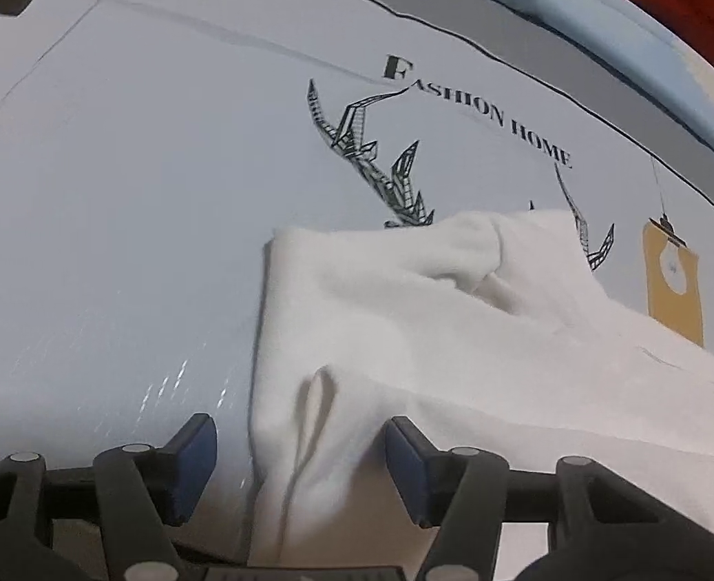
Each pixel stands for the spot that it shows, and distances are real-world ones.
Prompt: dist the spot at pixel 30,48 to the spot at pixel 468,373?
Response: 0.253 m.

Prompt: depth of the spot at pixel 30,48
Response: 0.199 m.

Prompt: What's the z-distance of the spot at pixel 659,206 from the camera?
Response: 0.311 m.

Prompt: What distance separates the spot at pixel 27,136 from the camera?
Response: 0.179 m.

